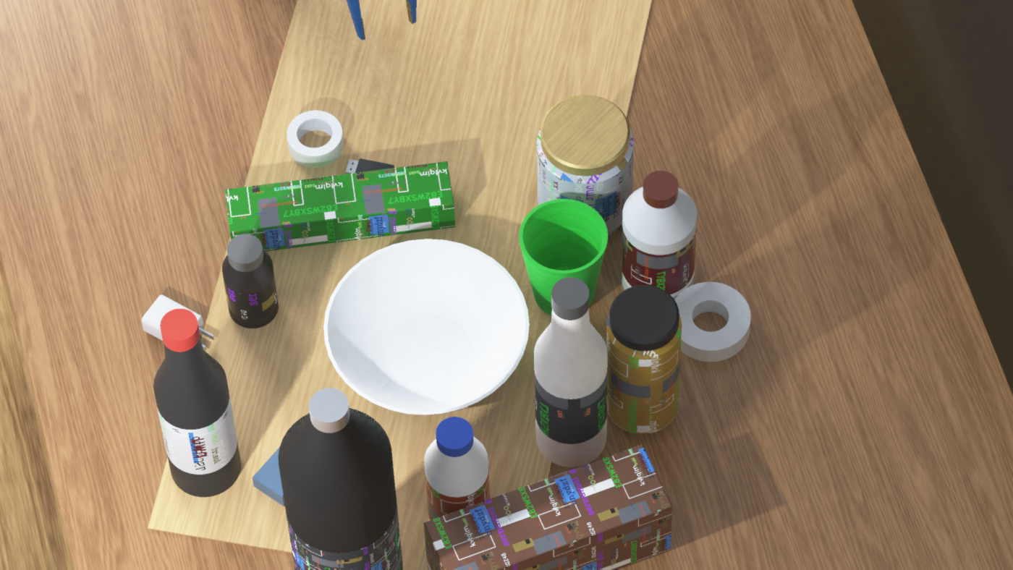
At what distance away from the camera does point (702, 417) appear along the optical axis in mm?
2991

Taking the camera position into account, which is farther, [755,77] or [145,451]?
[755,77]

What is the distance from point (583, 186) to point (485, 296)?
0.129 meters

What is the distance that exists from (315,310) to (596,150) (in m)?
0.285

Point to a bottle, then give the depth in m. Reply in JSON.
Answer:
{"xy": [195, 411], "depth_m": 2.837}

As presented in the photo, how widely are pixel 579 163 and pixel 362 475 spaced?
43.3 centimetres

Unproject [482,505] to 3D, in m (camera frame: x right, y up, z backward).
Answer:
(-0.020, -0.180, -2.861)

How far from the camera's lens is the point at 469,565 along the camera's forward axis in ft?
9.291

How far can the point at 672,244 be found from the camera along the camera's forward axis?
9.726 feet

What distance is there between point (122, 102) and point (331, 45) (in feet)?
0.645

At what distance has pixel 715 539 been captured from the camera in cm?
292.8

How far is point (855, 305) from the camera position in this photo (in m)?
3.047

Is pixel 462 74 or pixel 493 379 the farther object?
pixel 462 74

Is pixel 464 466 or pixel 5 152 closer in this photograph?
pixel 464 466

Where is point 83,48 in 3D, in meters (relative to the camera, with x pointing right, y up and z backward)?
(-0.387, 0.216, -3.208)

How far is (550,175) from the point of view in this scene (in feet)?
9.891

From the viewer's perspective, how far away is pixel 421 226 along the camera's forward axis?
308.6 cm

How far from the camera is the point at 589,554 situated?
2.871 meters
